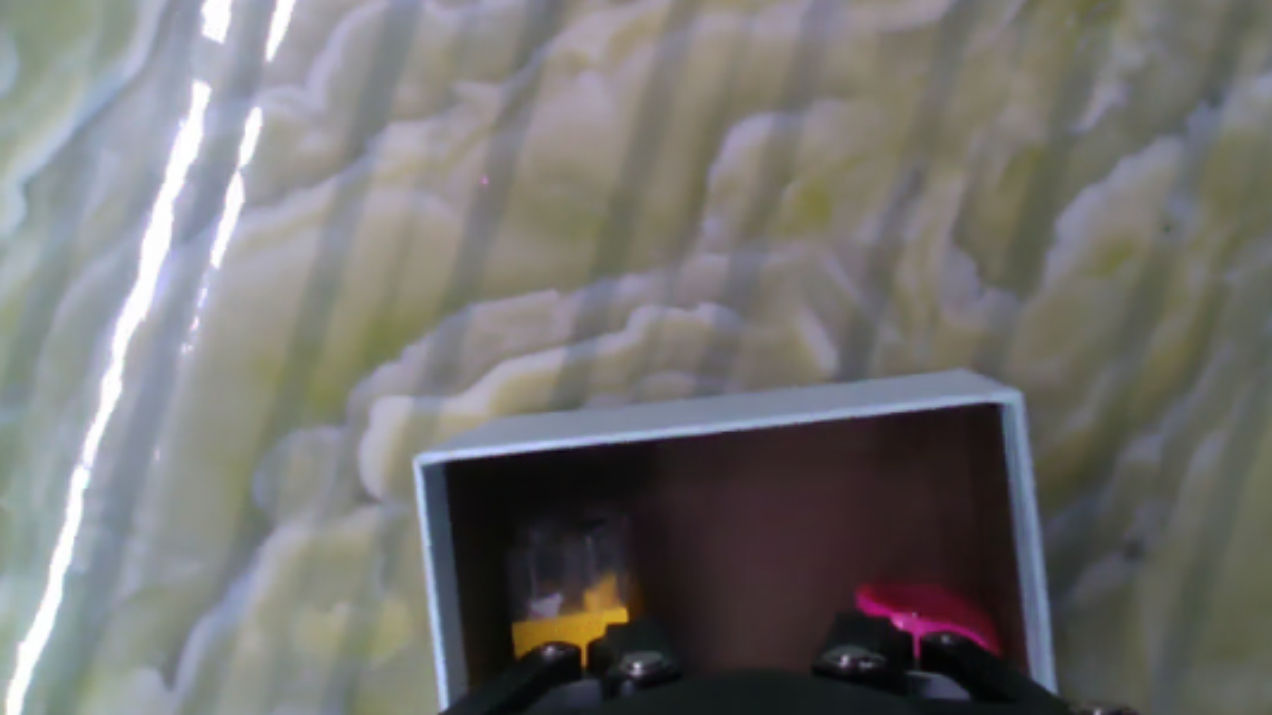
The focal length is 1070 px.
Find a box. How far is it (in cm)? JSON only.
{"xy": [803, 492], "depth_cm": 32.3}
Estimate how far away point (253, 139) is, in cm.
32.1
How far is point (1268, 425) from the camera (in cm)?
32.5
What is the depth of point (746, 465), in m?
0.323
